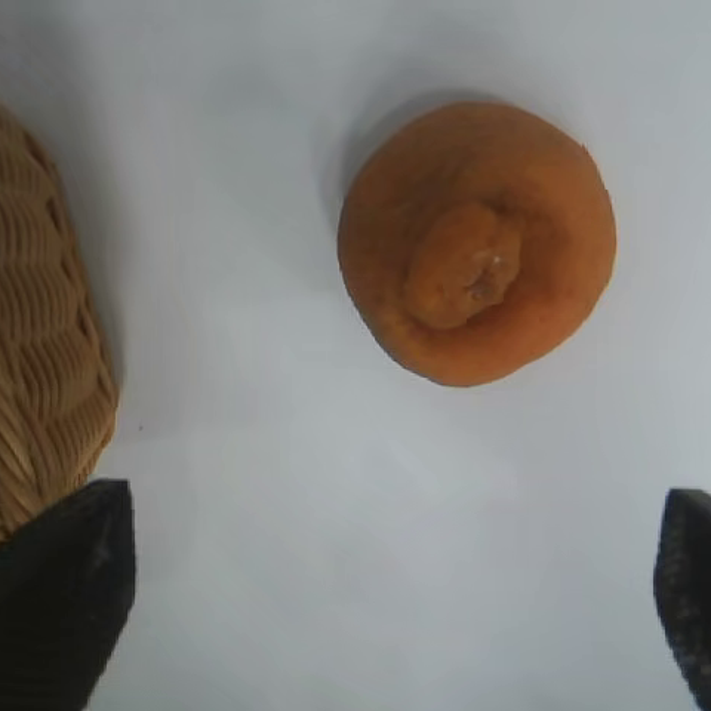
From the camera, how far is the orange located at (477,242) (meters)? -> 0.193
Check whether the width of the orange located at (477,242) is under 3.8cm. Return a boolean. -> False
